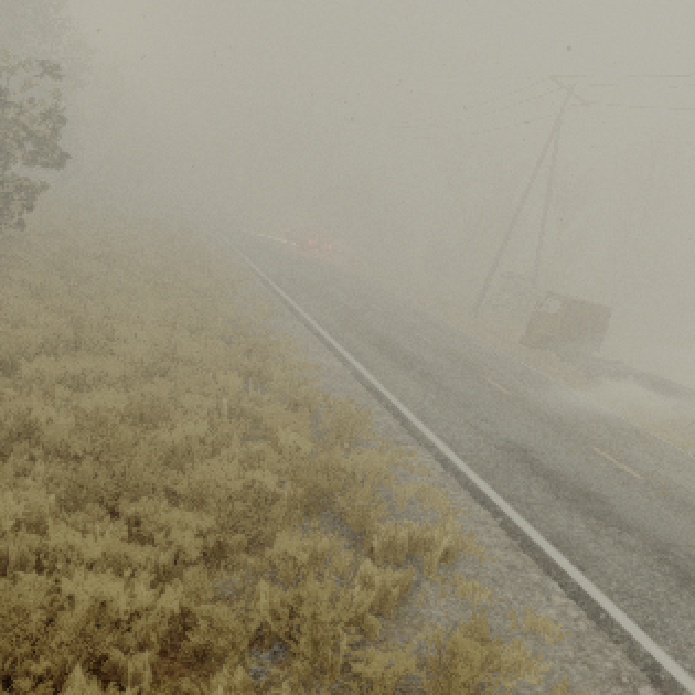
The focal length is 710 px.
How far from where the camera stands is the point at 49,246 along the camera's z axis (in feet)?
70.2

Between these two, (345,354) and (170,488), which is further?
(345,354)

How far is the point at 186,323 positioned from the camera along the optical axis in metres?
16.0

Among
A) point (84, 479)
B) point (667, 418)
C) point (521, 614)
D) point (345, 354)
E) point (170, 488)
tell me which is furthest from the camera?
point (667, 418)

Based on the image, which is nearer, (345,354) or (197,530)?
(197,530)

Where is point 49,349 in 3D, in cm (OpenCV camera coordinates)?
(-471, 9, 1208)

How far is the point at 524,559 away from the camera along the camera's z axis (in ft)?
26.5

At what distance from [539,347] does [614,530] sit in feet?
55.8

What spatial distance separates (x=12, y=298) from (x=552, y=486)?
33.0ft

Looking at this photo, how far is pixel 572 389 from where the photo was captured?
21.0 m

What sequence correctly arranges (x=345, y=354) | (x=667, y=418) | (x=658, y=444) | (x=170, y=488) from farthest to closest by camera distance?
(x=667, y=418) > (x=345, y=354) > (x=658, y=444) > (x=170, y=488)

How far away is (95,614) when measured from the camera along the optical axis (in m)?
5.29

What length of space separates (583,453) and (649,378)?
11.1m

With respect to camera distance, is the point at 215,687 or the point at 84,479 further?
the point at 84,479

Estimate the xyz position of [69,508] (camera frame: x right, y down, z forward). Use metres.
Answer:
(-2.72, 1.64, 7.35)

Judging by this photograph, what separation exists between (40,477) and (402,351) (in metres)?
12.5

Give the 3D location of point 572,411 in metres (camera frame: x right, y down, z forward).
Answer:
(5.45, 1.57, 16.35)

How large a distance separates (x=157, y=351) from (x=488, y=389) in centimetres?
759
